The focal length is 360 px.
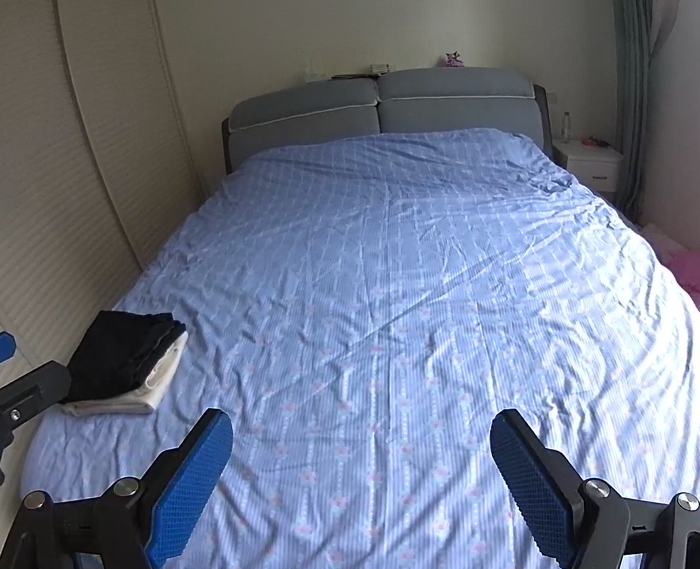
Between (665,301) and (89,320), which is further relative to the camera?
(89,320)

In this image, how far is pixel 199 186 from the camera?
93.55 inches

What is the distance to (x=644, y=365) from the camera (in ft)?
1.670

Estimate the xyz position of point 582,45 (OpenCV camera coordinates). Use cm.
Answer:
(140.6, -151.1, 152.4)

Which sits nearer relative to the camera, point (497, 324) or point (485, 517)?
point (485, 517)

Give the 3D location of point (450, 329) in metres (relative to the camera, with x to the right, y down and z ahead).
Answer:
(0.196, 0.086, 0.683)

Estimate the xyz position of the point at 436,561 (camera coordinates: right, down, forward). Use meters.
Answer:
(0.112, 0.363, 0.365)

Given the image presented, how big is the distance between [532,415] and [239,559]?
1.663ft

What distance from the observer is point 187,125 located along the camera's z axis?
2.125 metres

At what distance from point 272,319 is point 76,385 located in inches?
19.61

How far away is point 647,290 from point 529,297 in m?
0.340

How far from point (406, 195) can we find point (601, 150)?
1.565 meters

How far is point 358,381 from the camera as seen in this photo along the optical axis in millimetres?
619

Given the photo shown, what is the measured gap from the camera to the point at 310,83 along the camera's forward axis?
6.008 ft

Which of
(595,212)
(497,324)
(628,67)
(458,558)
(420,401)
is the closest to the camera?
(458,558)

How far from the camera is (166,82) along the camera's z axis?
1.914m

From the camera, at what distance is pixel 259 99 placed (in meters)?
1.868

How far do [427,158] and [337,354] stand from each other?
3.541 feet

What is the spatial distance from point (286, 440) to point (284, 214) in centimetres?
87.3

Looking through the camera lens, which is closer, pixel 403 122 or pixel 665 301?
pixel 665 301

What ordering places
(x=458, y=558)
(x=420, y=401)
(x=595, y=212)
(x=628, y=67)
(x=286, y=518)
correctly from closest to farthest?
1. (x=458, y=558)
2. (x=286, y=518)
3. (x=420, y=401)
4. (x=595, y=212)
5. (x=628, y=67)

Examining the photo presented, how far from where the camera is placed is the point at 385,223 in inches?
42.25

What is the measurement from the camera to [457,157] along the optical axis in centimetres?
143.2
